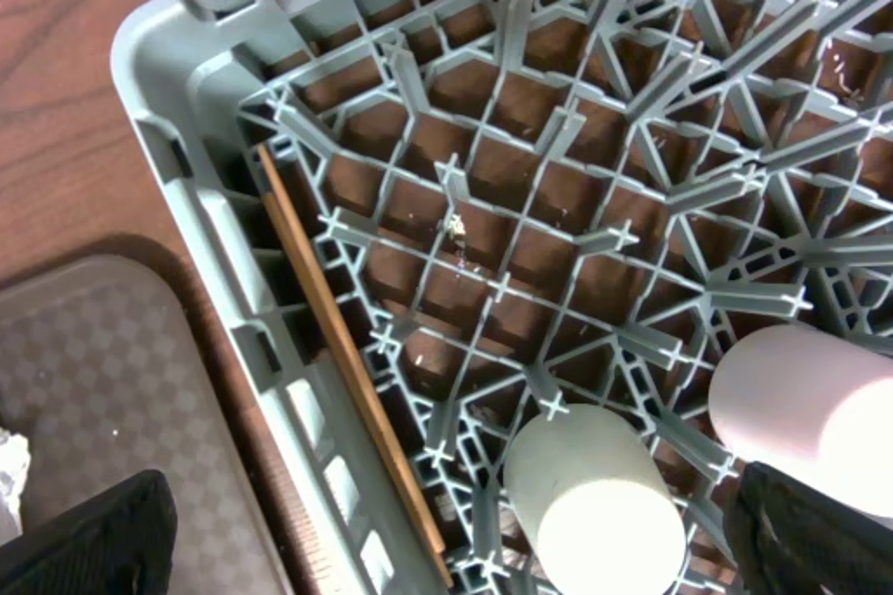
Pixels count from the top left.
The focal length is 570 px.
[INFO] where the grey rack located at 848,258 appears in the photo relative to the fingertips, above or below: above
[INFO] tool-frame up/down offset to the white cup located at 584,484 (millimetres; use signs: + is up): -83
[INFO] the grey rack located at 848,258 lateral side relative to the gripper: right
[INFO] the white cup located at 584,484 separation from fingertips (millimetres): 142
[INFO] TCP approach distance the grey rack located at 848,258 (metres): 0.187
